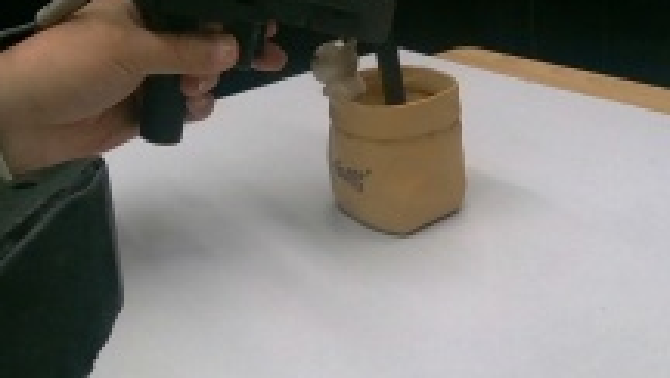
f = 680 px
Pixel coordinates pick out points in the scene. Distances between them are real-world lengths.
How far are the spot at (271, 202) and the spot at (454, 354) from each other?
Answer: roughly 18.6 centimetres
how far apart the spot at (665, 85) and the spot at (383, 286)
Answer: roughly 146.5 centimetres
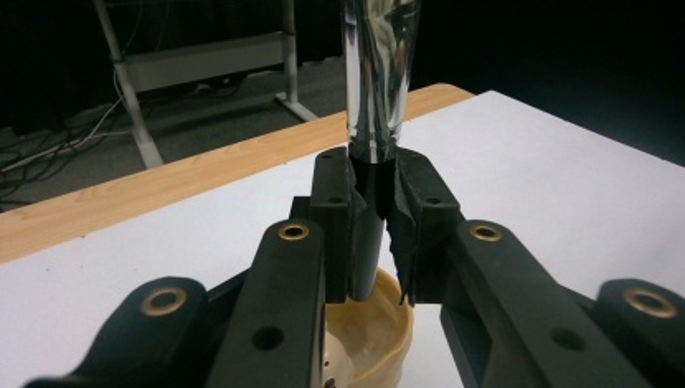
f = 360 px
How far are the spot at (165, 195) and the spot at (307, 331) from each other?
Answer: roughly 37.1 centimetres
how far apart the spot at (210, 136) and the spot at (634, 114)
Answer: roughly 158.9 centimetres
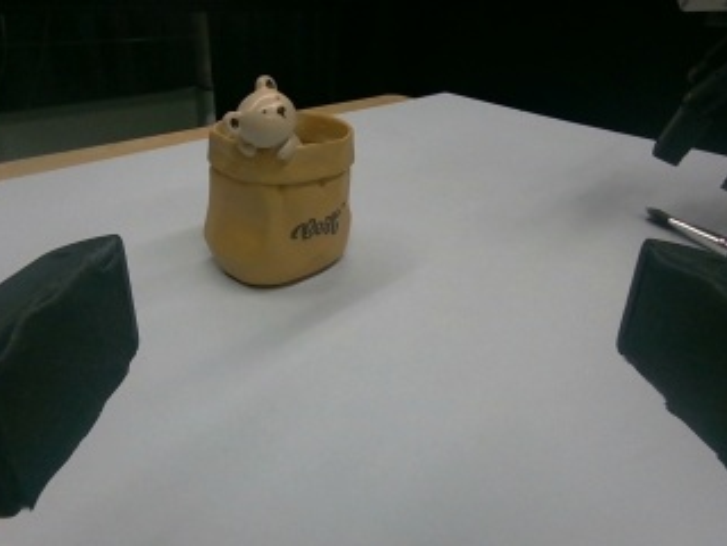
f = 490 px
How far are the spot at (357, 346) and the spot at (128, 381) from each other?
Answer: roughly 10.2 centimetres
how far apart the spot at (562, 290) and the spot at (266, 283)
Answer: roughly 17.2 centimetres
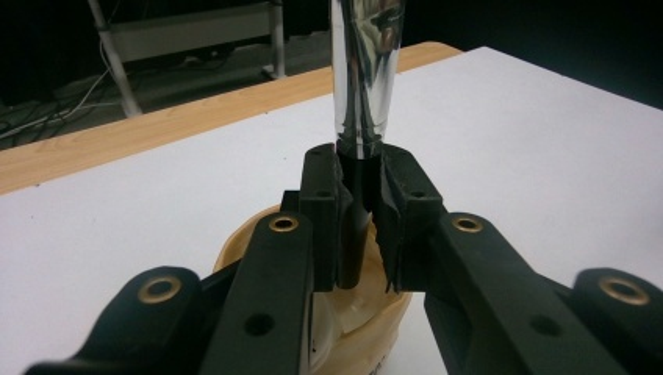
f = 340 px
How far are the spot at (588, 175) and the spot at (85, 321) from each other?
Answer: roughly 39.9 centimetres
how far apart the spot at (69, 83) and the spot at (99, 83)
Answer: roughly 12.3 centimetres
